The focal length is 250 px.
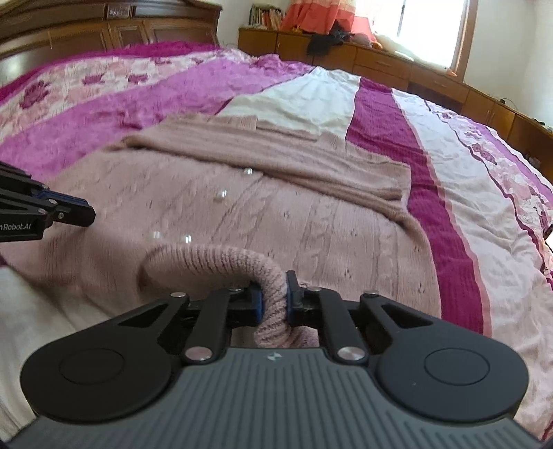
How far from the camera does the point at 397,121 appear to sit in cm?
67.0

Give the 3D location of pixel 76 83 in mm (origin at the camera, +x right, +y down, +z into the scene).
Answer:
(-627, -423, 546)

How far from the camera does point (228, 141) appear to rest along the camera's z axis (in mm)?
376

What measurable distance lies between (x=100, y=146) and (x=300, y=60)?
2266mm

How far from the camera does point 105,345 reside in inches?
2.02

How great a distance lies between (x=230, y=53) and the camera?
125.5cm

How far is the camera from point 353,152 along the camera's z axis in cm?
44.5

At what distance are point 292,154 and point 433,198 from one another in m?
0.233

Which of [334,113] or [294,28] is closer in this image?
[334,113]

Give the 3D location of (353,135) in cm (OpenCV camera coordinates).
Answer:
(16.9, -17.7, 52.2)

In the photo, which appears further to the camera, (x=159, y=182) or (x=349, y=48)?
(x=349, y=48)

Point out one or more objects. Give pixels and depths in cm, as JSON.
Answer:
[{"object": "cardigan", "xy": [311, 225], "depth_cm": 25.5}, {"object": "dark headboard", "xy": [103, 27], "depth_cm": 76.1}, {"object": "ribbed hem", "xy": [221, 257], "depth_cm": 12.1}]

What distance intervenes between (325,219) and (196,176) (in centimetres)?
15.4

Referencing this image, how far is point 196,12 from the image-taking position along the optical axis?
4.554 feet

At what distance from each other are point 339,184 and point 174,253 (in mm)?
246

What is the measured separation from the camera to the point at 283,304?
4.07 inches

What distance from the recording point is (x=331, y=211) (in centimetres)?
27.9

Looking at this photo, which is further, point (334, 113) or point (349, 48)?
point (349, 48)
